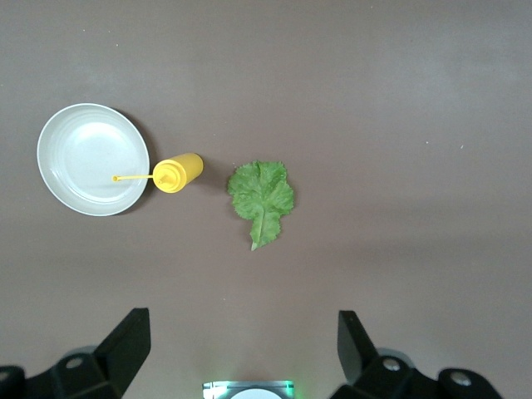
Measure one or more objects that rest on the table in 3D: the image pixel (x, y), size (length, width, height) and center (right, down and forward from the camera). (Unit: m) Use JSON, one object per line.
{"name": "yellow squeeze bottle", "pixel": [171, 174], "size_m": [0.099, 0.045, 0.155], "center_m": [-0.154, -0.041, 0.515]}
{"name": "white plate", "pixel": [81, 148], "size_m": [0.194, 0.188, 0.023], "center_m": [-0.307, -0.069, 0.578]}
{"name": "green lettuce leaf", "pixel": [261, 193], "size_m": [0.150, 0.108, 0.021], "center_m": [-0.002, 0.004, 0.593]}

